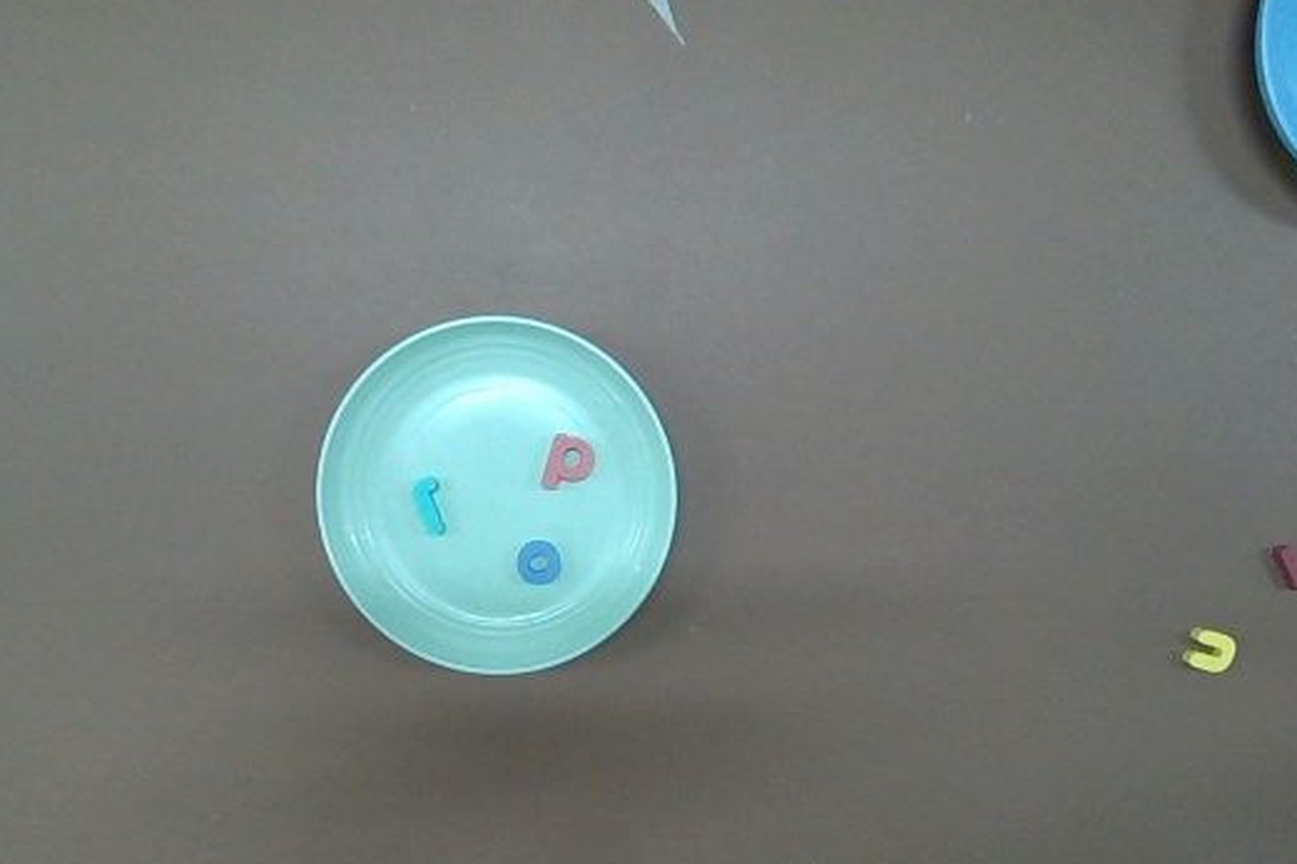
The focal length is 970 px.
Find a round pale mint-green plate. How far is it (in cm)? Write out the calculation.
Pixel: (436, 499)
Opposite edges: (317, 495), (675, 495)
Size in the image = 675 − 317 = 358 px
True size ≈ 19.7 cm
Distance from the camera = focal length × true size / size in the image = 970 × 19.7 / 358 = 53.4 cm
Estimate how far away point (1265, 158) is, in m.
0.523
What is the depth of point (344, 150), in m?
0.525
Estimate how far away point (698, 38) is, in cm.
51.5
